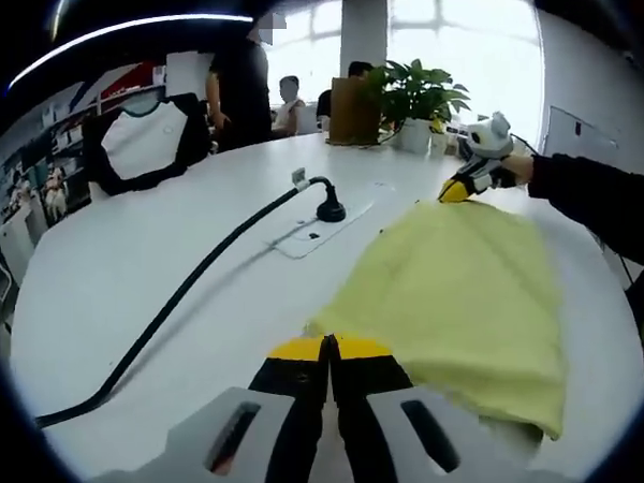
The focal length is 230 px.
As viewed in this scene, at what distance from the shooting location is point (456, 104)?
622 mm

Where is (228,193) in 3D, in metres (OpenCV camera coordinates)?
(-0.163, -0.081, 0.361)

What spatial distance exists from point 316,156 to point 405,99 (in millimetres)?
393

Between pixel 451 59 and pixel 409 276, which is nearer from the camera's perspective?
pixel 409 276

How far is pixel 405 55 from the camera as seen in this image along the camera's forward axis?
5.584 feet

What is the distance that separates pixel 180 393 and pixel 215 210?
260 mm

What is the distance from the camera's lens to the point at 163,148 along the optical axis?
0.548 metres

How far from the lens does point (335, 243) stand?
24.1cm

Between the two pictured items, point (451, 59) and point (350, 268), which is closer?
point (350, 268)

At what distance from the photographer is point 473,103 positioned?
154.4 centimetres

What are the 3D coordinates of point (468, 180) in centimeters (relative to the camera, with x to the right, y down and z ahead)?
(24.2, -9.9, 30.7)

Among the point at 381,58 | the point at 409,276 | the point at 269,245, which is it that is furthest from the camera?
the point at 381,58

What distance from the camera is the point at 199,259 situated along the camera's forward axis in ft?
0.688

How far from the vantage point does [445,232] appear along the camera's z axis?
237 mm

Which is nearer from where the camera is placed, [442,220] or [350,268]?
[350,268]

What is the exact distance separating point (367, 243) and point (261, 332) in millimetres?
147

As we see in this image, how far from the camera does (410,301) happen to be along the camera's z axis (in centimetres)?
15.7

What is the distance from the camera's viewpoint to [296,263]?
21.1 cm

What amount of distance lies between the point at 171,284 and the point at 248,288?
0.263ft

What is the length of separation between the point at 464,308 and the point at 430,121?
29.60 inches

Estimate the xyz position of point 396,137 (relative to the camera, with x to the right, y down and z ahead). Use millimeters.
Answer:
(280, -391, 758)

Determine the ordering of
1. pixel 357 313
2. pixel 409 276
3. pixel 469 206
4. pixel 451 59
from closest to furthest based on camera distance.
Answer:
pixel 357 313
pixel 409 276
pixel 469 206
pixel 451 59

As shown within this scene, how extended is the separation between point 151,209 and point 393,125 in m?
0.814
